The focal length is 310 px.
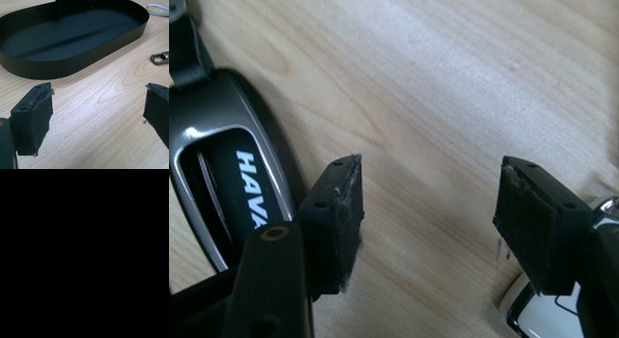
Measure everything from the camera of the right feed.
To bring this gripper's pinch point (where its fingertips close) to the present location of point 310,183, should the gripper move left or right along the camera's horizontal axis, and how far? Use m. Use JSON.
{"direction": "left", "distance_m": 0.046}

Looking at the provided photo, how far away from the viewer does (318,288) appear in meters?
0.064

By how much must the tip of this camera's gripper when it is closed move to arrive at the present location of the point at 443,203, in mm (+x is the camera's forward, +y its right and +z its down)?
(8, 6, 7)

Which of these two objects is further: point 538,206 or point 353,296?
point 353,296

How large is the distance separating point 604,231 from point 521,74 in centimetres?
7.6

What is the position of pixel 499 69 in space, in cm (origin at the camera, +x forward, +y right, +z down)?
(12.2, 4.3, -4.0)

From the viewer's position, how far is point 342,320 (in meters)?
0.119

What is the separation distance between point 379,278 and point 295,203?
0.144 ft

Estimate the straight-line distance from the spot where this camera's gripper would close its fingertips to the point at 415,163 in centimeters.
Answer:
1.3

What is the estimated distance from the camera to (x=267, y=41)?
122 millimetres

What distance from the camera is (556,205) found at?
70 millimetres

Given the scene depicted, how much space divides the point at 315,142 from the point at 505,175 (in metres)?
0.072

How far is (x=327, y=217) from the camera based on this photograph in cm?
6.1

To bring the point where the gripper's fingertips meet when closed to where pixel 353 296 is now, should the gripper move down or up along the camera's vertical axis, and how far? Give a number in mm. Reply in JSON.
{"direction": "down", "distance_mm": 43}

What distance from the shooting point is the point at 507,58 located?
0.401 ft

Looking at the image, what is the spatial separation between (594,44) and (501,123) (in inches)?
2.04

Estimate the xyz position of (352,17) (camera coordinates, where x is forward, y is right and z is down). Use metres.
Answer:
(0.122, -0.016, -0.060)

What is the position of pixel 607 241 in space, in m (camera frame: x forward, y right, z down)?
(0.064, 0.046, 0.016)

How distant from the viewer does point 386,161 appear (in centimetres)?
12.1

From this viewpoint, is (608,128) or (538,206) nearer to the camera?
(538,206)

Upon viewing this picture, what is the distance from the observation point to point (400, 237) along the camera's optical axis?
120mm

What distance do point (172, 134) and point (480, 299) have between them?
0.407 ft

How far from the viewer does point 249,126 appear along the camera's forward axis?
102 millimetres

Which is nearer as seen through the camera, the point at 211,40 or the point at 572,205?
the point at 572,205

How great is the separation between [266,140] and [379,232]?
5.3cm
